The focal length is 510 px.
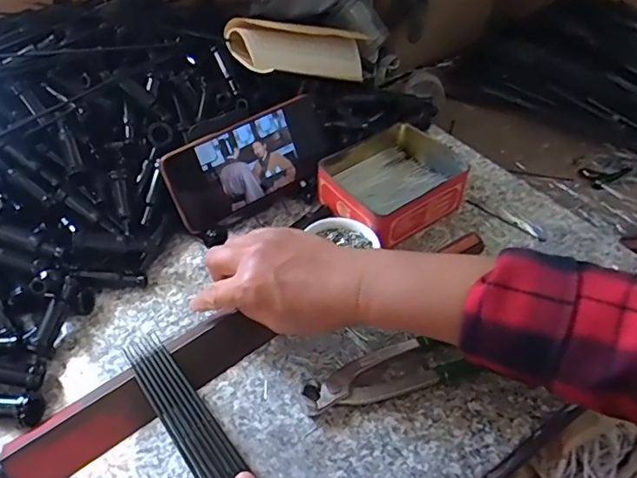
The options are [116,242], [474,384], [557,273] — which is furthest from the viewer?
[116,242]

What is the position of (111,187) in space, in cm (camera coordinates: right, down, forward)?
(-19.8, -4.9, 48.0)

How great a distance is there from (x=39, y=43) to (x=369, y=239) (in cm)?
38.8

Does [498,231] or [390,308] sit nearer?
[390,308]

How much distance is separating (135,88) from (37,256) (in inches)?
7.56

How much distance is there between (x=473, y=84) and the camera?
74.2 cm

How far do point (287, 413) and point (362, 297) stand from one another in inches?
4.34

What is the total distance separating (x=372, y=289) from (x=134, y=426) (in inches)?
8.00

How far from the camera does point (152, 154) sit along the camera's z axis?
1.687 ft

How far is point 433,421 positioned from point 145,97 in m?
0.399

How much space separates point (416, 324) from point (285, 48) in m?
0.388

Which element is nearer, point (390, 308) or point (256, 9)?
point (390, 308)

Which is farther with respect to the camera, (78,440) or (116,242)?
(116,242)

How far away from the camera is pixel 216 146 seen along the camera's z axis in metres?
0.472

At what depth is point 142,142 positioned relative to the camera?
51.8 centimetres

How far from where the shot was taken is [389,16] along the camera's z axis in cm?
73.4

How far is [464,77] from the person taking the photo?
752 millimetres

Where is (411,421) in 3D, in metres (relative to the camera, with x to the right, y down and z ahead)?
(0.068, 0.134, 0.383)

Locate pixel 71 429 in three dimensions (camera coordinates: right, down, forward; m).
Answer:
(-0.177, 0.137, 0.358)

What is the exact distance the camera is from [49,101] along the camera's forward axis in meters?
0.509

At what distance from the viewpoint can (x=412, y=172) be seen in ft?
1.867

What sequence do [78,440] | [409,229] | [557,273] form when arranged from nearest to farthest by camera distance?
[557,273] < [78,440] < [409,229]

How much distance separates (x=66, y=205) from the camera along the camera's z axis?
1.546 feet
